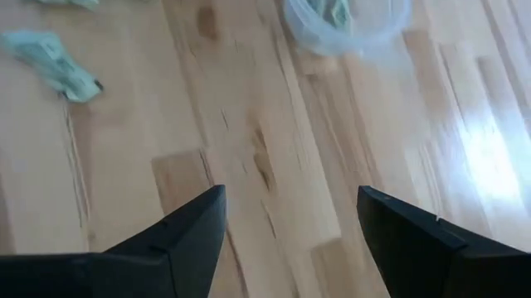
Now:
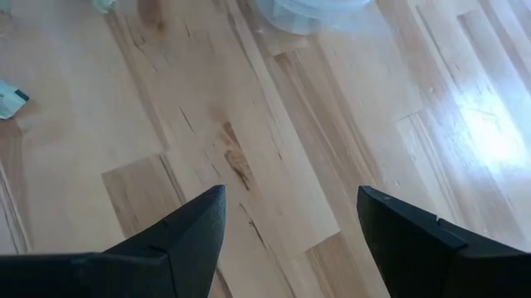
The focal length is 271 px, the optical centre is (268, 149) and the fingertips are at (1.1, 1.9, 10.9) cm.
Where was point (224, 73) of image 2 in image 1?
[261, 84]
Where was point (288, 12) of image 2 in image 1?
[317, 38]
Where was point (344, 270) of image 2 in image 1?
[340, 270]
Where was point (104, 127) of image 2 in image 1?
[157, 120]
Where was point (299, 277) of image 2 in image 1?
[301, 271]
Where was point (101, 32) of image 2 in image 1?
[163, 33]
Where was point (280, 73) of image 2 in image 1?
[309, 91]
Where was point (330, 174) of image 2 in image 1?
[340, 185]
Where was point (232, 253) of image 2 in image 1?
[249, 243]
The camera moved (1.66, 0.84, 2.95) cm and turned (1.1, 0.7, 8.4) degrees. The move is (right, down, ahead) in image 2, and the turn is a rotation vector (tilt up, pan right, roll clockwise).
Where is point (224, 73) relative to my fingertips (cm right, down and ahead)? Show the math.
Same point in image 1: (261, 84)
Lens distortion: small
Without the rotation = (261, 84) rotated by (-1.1, -0.7, -8.4) degrees = (249, 91)
Parallax in x = 249 - 224 = 25 px
Pixels from centre = 249 - 268 = -19 px
Depth = (focal length * move right - pixels from centre * move ahead) / parallax = (271 * 1.66 - (-19) * 2.95) / 25 = (449.86 - (-56.05)) / 25 = 505.91 / 25 = 20.2 cm
Right of the camera = (x - centre x) * depth / focal length = (224 - 268) * 20.2 / 271 = -3.3 cm
Down from the camera = (y - centre y) * depth / focal length = (73 - 149) * 20.2 / 271 = -5.7 cm
Offset = (right, down, depth) - fingertips = (-3.3, -5.7, 20.2) - (1.1, 1.9, 10.9) = (-4.4, -7.6, 9.3) cm
Between the fingers? no
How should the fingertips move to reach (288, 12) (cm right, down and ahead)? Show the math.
Same point in image 1: (317, 38)
Lens distortion: small
Without the rotation = (317, 38) rotated by (-1.1, -0.7, -8.4) degrees = (297, 39)
Parallax in y = 39 - 12 = 27 px
Pixels from centre = 39 - 149 = -110 px
Depth = (focal length * move down - pixels from centre * move ahead) / parallax = (271 * 0.84 - (-110) * 2.95) / 27 = (227.64 - (-324.5)) / 27 = 552.14 / 27 = 20.4 cm
Right of the camera ~ 1.5 cm
Down from the camera ~ -10.5 cm
Offset = (right, down, depth) - fingertips = (1.5, -10.5, 20.4) - (1.1, 1.9, 10.9) = (0.4, -12.4, 9.5) cm
Between the fingers? no
